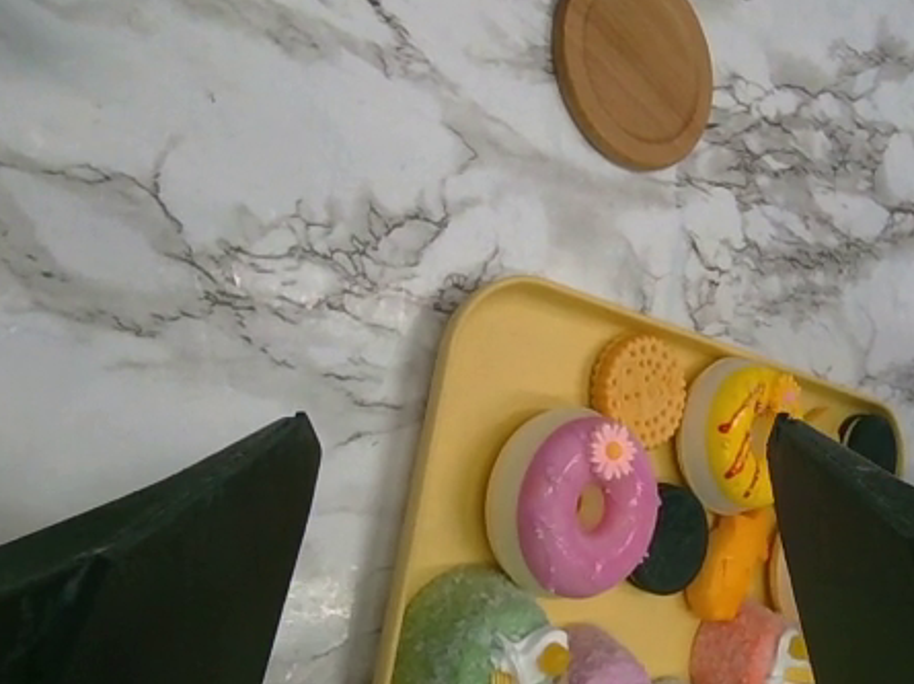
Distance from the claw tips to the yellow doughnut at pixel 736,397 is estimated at 8.1 inches.
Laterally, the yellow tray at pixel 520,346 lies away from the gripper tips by 0.5 inches to the left.
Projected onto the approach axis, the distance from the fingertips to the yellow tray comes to 4.3 inches.
